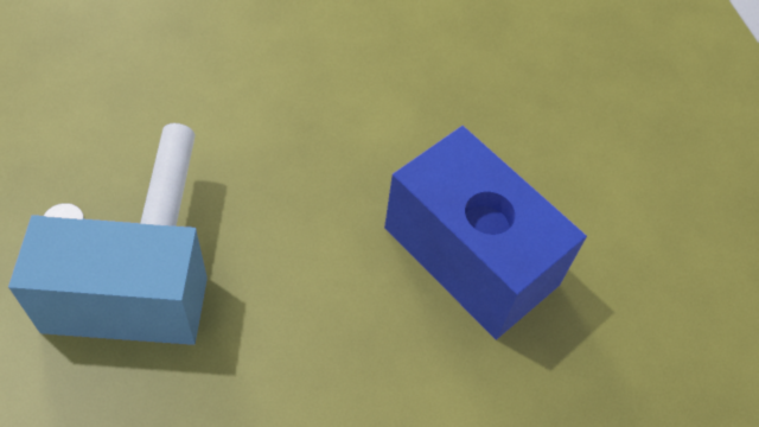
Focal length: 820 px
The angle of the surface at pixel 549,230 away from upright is 90 deg.
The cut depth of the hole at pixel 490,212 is 1.3 centimetres.
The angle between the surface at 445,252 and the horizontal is 90 deg.
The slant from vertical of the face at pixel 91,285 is 90 deg.
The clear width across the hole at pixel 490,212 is 2.5 centimetres.
